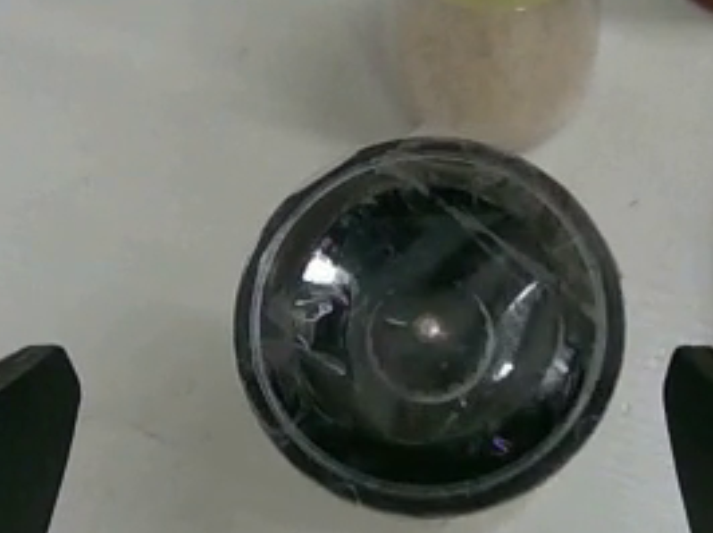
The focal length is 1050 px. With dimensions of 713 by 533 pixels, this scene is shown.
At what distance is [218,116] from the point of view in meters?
0.324

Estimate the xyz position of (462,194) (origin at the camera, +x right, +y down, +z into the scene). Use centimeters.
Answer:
(1.8, -1.2, 17.3)

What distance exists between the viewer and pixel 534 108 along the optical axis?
0.289 m

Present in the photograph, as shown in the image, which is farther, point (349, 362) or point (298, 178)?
point (298, 178)

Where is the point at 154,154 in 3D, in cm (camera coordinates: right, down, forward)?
(-6.2, -3.5, 32.3)

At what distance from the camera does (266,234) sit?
173 millimetres

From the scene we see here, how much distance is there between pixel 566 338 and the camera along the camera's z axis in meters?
0.165

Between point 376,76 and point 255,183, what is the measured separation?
0.164 ft

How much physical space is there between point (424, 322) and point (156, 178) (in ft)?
0.568

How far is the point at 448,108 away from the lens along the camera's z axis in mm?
290

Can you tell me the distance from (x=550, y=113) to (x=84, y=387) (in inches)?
6.13

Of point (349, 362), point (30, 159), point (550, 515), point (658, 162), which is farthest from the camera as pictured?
point (30, 159)

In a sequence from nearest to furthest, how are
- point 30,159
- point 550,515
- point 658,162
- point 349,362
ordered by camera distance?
point 349,362 → point 550,515 → point 658,162 → point 30,159

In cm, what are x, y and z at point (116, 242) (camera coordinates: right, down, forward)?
(-7.2, -0.7, 31.6)

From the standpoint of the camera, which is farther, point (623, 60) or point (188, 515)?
point (623, 60)

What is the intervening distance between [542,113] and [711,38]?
65 millimetres

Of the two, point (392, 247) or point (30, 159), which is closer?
point (392, 247)

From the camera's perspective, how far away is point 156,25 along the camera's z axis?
33.5 centimetres

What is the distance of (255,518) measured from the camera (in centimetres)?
29.0

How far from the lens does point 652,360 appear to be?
0.291 m

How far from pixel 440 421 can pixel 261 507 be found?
14.1 cm

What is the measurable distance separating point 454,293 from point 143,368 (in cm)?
15.9

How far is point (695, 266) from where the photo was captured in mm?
296
